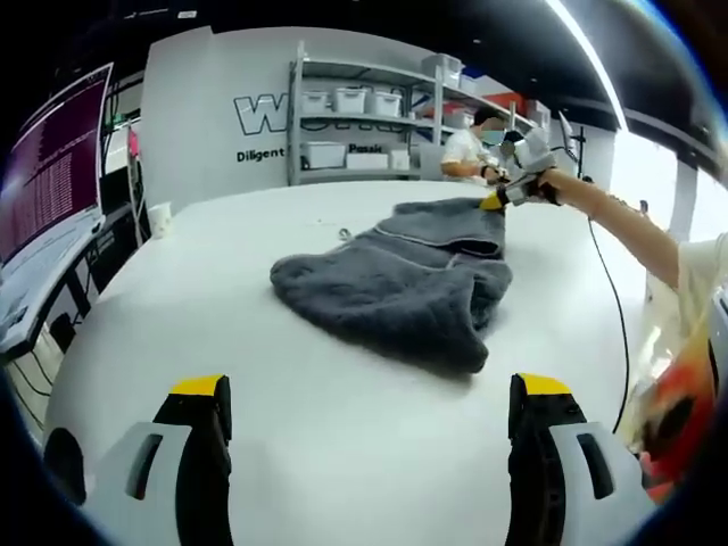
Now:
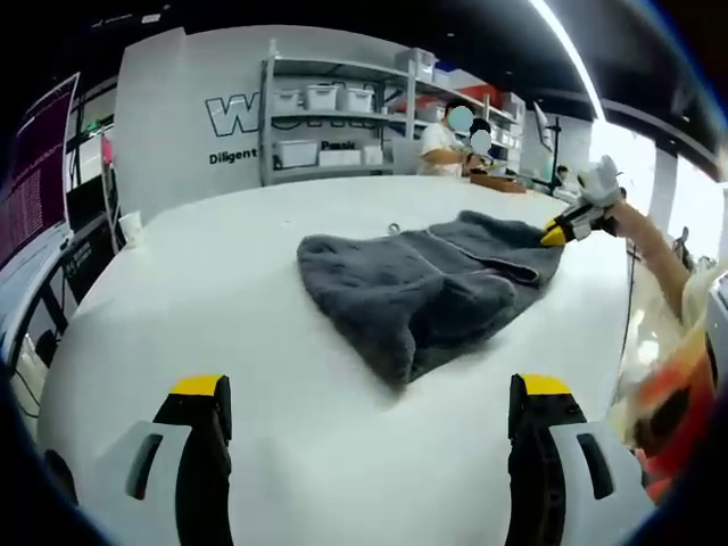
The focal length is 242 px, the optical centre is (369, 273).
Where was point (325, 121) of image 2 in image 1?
[353, 123]
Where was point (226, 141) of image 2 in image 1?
[254, 140]
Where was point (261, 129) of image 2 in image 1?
[288, 129]
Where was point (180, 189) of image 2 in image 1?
[206, 184]
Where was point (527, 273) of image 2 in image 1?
moved
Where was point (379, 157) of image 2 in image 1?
[406, 162]
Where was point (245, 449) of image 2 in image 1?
[275, 435]
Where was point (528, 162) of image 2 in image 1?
hidden
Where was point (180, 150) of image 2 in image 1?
[207, 146]
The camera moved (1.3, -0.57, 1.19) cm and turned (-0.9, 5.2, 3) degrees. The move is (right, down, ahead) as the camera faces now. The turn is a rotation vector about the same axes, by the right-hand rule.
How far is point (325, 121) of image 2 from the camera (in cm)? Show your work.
Match in image 1: (353, 123)
Lens distortion: too large to triangulate
Depth ~ 239.9 cm
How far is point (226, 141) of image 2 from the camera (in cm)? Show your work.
Match in image 1: (254, 140)
Lens distortion: too large to triangulate
Depth ~ 194.1 cm
